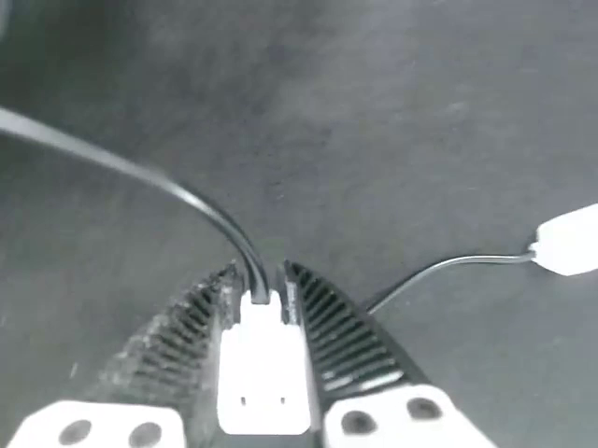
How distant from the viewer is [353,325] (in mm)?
106

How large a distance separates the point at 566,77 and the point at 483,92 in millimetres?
55

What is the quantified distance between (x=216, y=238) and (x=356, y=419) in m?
0.137

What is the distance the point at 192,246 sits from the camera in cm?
20.2

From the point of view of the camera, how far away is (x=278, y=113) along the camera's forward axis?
198 mm

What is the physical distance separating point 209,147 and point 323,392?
0.134 metres

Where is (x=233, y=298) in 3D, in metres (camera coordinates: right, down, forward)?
(-0.016, 0.022, 0.115)

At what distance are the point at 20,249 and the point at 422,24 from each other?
0.691 feet

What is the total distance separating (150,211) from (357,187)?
3.99 inches

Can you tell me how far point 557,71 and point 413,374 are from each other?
0.718ft

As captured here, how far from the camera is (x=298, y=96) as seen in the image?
19.8cm

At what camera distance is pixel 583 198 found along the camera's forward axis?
261 millimetres

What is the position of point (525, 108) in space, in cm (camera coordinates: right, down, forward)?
(12.7, -6.0, 23.3)

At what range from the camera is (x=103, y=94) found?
0.177 m

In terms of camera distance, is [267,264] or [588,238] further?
[588,238]

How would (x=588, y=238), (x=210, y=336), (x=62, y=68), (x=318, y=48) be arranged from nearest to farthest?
(x=210, y=336) < (x=62, y=68) < (x=318, y=48) < (x=588, y=238)

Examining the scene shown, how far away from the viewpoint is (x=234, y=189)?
20.1cm

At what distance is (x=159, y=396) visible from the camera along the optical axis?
0.081m

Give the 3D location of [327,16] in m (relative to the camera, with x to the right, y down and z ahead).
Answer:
(0.015, -0.091, 0.193)

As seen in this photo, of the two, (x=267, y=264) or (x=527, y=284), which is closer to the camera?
(x=267, y=264)

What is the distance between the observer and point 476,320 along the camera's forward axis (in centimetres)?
26.0

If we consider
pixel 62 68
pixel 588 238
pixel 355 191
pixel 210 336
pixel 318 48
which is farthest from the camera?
pixel 588 238

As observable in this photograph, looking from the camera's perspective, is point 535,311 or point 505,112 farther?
point 535,311
